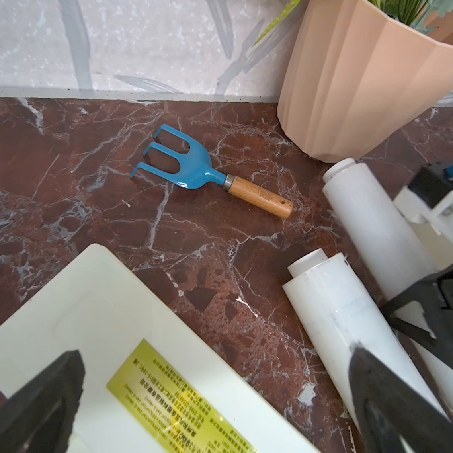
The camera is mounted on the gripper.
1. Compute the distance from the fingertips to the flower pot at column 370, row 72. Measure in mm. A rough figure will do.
295
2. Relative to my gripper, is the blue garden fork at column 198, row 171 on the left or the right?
left
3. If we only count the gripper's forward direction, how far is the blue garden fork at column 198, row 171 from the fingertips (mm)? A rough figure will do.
242
